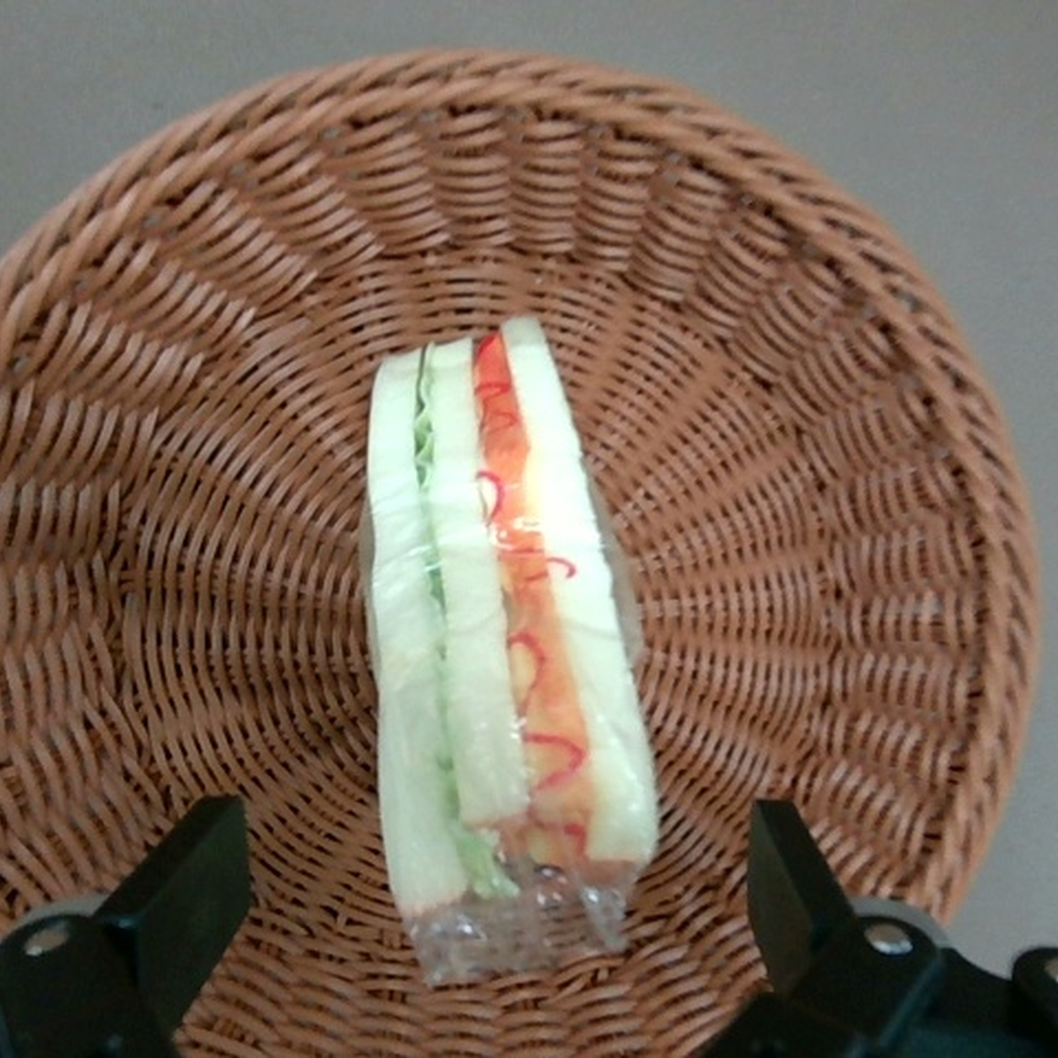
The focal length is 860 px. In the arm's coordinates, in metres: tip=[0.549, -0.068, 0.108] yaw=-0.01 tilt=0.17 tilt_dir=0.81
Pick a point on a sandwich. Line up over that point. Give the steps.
Sandwich: at (499, 662)
Where the gripper would land: (504, 814)
Gap right in the image ~ 0.000 m
Gap up in the image ~ 0.028 m
Image right, in the arm's axes = (cos(yaw), sin(yaw)) = (cos(-0.01), sin(-0.01)) = (1.000, -0.010)
Image up, in the arm's axes = (-sin(yaw), cos(yaw)) = (0.010, 1.000)
Move = gap right * image right + gap up * image up = 0.000 * (1.000, -0.010) + 0.028 * (0.010, 1.000) = (0.000, 0.028) m
Target = tip + move = (0.549, -0.068) + (0.000, 0.028) = (0.549, -0.040) m
Distance to move = sqrt(0.000**2 + 0.028**2) = 0.028 m
Already lined up (within 0.02 m)? 0.028 >= 0.02, so no
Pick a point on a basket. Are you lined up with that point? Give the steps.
Basket: at (80, 552)
Where the gripper would land: (504, 814)
Gap right in the image ~ -0.113 m
Gap up in the image ~ 0.047 m
Image right, in the arm's axes = (cos(yaw), sin(yaw)) = (cos(-0.01), sin(-0.01)) = (1.000, -0.010)
Image up, in the arm's axes = (-sin(yaw), cos(yaw)) = (0.010, 1.000)
Move = gap right * image right + gap up * image up = -0.113 * (1.000, -0.010) + 0.047 * (0.010, 1.000) = (-0.113, 0.048) m
Target = tip + move = (0.549, -0.068) + (-0.113, 0.048) = (0.436, -0.020) m
Distance to move = sqrt((-0.113)**2 + 0.048**2) = 0.123 m
Lined up (within 0.02 m)? 0.123 >= 0.02, so no
